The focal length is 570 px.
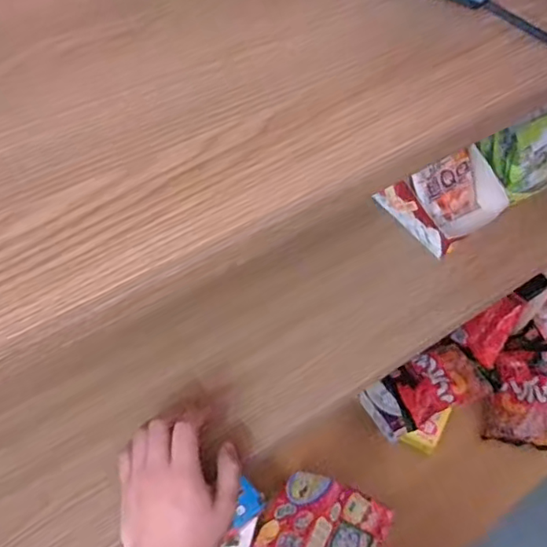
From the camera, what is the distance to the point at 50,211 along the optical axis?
0.260 meters

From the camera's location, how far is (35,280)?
24.0cm

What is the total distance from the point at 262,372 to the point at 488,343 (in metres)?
0.445

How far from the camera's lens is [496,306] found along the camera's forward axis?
86.0 cm

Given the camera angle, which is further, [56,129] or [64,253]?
[56,129]

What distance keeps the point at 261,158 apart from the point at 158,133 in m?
0.052

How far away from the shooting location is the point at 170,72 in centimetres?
31.4

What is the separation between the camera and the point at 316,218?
0.282 metres

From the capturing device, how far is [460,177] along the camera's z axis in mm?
693

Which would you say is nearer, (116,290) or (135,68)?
(116,290)

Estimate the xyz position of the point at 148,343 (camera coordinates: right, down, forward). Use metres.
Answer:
(-0.124, 0.070, 0.574)

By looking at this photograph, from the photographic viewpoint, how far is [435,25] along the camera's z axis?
35.3 cm

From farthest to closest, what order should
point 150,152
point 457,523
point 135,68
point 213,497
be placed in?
point 457,523 > point 213,497 > point 135,68 > point 150,152

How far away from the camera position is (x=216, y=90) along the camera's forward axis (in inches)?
12.13

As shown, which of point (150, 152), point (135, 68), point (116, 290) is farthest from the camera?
point (135, 68)

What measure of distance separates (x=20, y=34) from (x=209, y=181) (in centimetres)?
15.1

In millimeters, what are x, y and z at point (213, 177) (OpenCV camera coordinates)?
(-28, -46, 277)

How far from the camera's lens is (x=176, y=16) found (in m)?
0.352

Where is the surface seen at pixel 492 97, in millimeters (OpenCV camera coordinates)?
(124, -99, 321)

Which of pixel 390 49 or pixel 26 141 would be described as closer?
pixel 26 141

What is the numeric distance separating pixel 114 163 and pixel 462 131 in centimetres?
18.3

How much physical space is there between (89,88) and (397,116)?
0.532ft

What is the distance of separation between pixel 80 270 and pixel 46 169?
6.2 centimetres
